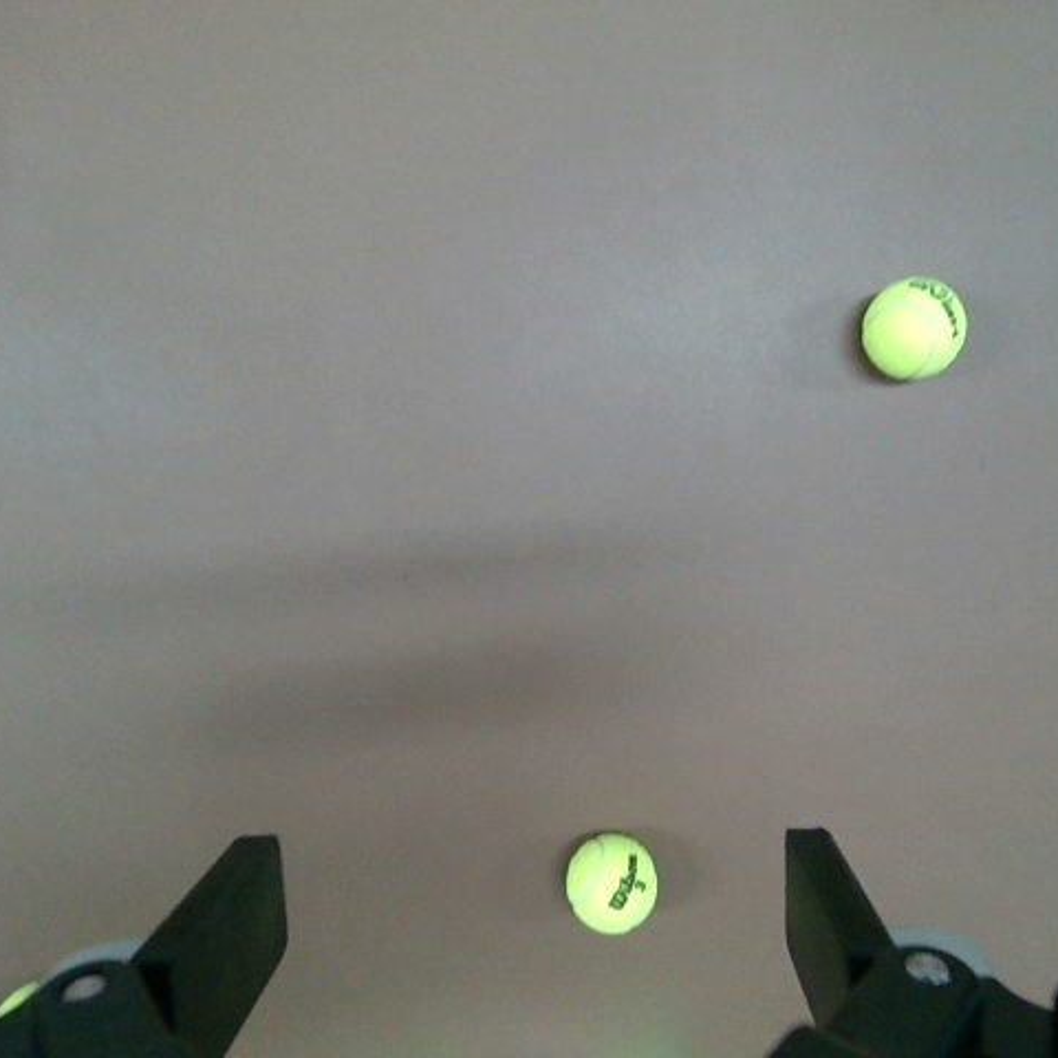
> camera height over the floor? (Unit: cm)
63.0 cm
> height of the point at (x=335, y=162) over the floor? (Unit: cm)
0.0 cm
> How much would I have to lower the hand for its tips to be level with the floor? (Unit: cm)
47.7 cm
